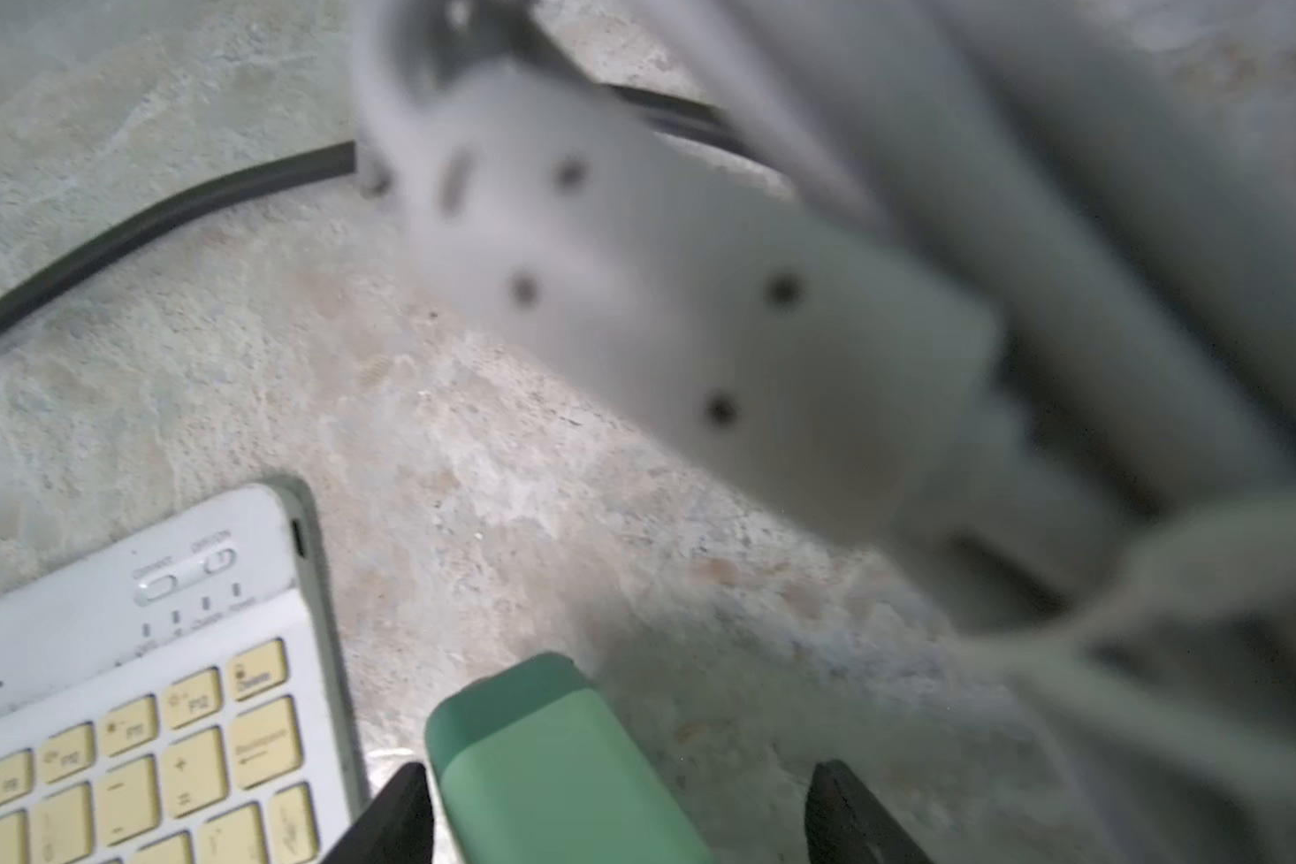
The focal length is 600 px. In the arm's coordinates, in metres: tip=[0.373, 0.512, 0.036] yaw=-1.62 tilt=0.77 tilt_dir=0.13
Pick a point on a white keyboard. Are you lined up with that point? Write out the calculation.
White keyboard: at (41, 805)
Where the gripper would land if lowered vertically: (629, 775)
Gap right in the image ≈ -0.134 m
Gap up in the image ≈ -0.011 m
Image right, in the arm's axes = (cos(yaw), sin(yaw)) = (cos(-1.62), sin(-1.62)) = (-0.049, -0.999)
Image up, in the arm's axes = (-sin(yaw), cos(yaw)) = (0.999, -0.049)
Move = gap right × image right + gap up × image up = -0.134 × (-0.049, -0.999) + (-0.011) × (0.999, -0.049) = (-0.004, 0.134) m
Target = tip + move = (0.373, 0.512) + (-0.004, 0.134) = (0.369, 0.646) m
Length of the move = √((-0.004)² + 0.134²) = 0.134 m
Lined up (within 0.02 m)? 0.134 ≥ 0.02, so no
